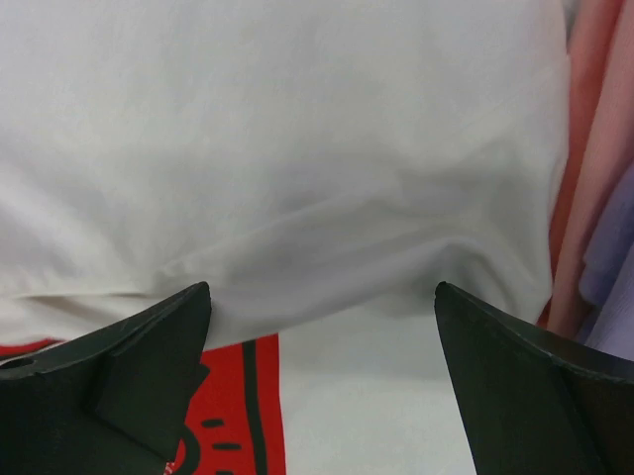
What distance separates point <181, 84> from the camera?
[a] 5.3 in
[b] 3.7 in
a

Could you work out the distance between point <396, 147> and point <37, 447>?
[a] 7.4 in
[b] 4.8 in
b

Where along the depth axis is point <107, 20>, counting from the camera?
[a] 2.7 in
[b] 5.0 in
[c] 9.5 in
b

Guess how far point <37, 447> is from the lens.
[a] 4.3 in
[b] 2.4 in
b

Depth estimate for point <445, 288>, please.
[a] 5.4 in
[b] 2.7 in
a

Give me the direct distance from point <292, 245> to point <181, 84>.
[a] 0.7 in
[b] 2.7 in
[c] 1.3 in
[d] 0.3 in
b

